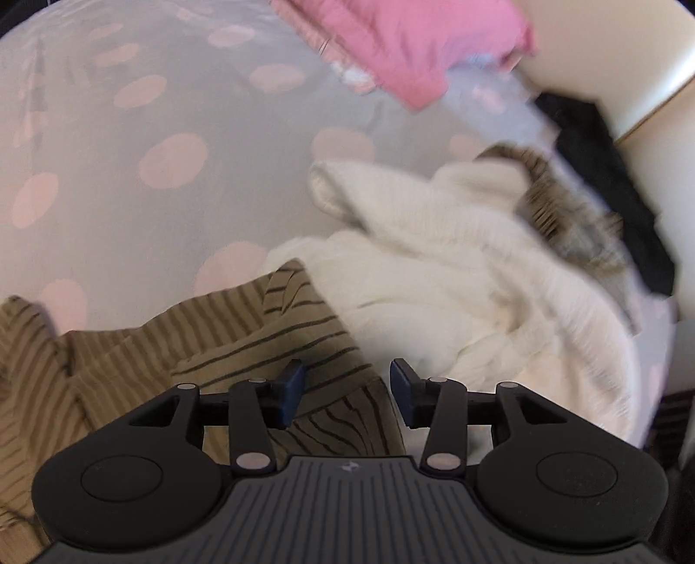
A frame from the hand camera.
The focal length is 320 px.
**Question:** Give me the range from the camera to the point at (436, 318). Reply in plain English.
**Answer:** By my estimate, the point at (436, 318) is 20.8 centimeters from the camera.

**Question:** What's the depth of the point at (546, 257) in this frame? Reply in plain English.
**Answer:** By my estimate, the point at (546, 257) is 24.4 centimeters from the camera.

**Question:** How far from the camera would you say the point at (380, 234) is? Reply in plain English.
**Answer:** The distance from the camera to the point at (380, 234) is 24.6 centimeters.

**Question:** Depth to the point at (345, 111), please. Reply in plain English.
**Answer:** The depth of the point at (345, 111) is 34.3 centimeters.

**Question:** Next, the distance between the point at (436, 318) and the point at (380, 234). Reply in plain English.
**Answer:** The 3D distance between the point at (436, 318) and the point at (380, 234) comes to 7.9 centimeters.

**Question:** The point at (137, 87) — depth? Reply in plain English.
**Answer:** The estimated depth of the point at (137, 87) from the camera is 27.3 centimeters.

**Question:** Could you estimate how far the point at (448, 409) is from the camera? Reply in plain English.
**Answer:** Measured from the camera, the point at (448, 409) is 8.0 centimeters away.

